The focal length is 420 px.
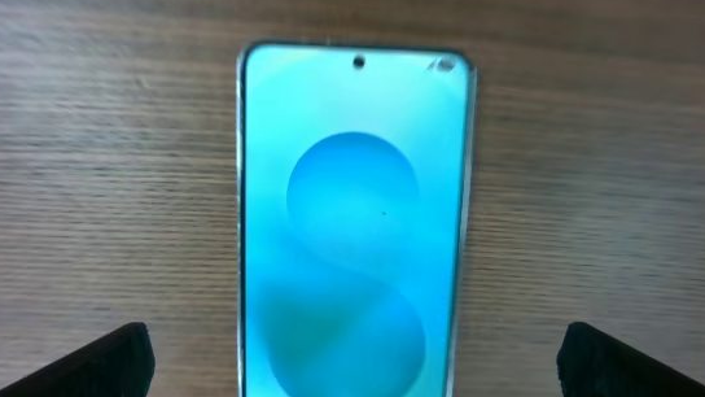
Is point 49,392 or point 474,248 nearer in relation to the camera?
point 49,392

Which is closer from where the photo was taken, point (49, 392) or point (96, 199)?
point (49, 392)

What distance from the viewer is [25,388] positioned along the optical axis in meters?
0.064

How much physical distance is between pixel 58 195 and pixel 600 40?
0.182 meters

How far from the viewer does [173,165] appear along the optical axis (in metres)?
0.134

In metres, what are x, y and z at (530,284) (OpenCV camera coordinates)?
(0.063, 0.030, 0.147)

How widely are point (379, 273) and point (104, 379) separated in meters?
0.080

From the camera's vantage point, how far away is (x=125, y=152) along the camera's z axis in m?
0.133

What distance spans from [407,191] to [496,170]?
1.31 inches

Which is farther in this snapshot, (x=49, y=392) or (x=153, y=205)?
(x=153, y=205)

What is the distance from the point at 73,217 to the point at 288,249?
0.231 feet

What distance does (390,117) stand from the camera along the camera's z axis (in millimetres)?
128

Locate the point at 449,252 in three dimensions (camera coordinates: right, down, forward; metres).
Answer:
(0.031, 0.017, 0.134)

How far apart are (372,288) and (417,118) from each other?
2.19 inches

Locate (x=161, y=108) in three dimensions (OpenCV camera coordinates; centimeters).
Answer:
(-6.0, -2.8, 13.2)

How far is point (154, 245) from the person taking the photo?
0.138 meters

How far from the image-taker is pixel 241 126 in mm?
129

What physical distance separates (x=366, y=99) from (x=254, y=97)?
0.033 m

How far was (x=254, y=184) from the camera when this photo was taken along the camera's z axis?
0.129 m

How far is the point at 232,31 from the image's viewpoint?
5.09 inches

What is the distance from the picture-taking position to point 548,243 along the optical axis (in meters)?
0.145
